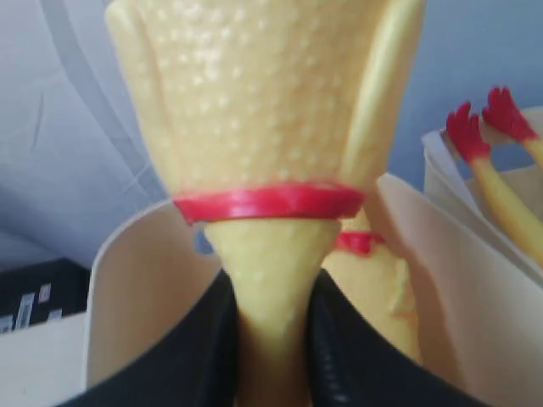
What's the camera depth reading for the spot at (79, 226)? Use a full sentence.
Relative to the camera, the spot at (79, 226) sits at a depth of 52.6 cm.
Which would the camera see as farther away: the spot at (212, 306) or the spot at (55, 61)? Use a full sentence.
In this photo, of the spot at (212, 306) and the spot at (55, 61), the more distant one is the spot at (55, 61).
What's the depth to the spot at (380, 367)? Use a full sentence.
The distance from the camera to the spot at (380, 367) comes out to 6.8 cm.
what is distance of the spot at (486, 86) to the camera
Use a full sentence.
The range from the camera to the spot at (486, 86) is 52.2 cm.
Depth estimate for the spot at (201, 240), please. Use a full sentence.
From the viewpoint of this photo, the spot at (201, 240) is 26.2 cm away.
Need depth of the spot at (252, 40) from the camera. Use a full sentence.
The estimated depth of the spot at (252, 40) from the camera is 8.0 cm.
